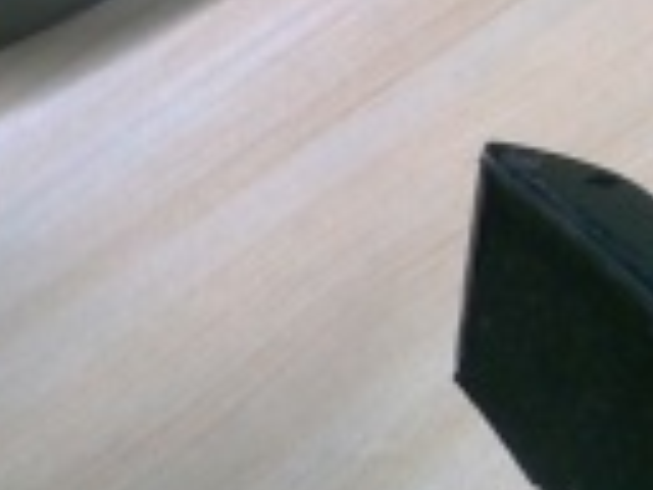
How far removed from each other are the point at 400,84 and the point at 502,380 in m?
0.09

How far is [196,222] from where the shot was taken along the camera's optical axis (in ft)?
0.54

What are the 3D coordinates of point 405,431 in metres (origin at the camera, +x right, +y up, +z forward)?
(0.010, -0.027, 0.175)

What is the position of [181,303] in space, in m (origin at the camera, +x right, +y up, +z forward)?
(-0.021, -0.009, 0.162)

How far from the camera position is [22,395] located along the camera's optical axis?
0.15 m

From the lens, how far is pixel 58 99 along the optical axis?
15.8 cm

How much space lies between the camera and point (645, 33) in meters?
0.20

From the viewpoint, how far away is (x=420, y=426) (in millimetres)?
176

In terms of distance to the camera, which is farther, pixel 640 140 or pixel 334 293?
pixel 640 140

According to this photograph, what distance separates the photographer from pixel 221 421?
0.16m

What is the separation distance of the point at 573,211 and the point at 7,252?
8.5 centimetres

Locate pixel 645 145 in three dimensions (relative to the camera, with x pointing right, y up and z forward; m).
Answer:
(0.050, 0.017, 0.201)

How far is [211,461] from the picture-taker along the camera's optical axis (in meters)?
0.16

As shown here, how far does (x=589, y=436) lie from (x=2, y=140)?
0.09 meters

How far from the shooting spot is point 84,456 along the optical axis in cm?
15.3

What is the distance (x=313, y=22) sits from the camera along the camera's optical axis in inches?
7.01

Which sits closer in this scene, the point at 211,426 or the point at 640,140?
the point at 211,426

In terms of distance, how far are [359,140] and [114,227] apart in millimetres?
42

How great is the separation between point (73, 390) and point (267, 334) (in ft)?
0.10

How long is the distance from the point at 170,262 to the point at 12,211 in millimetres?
24
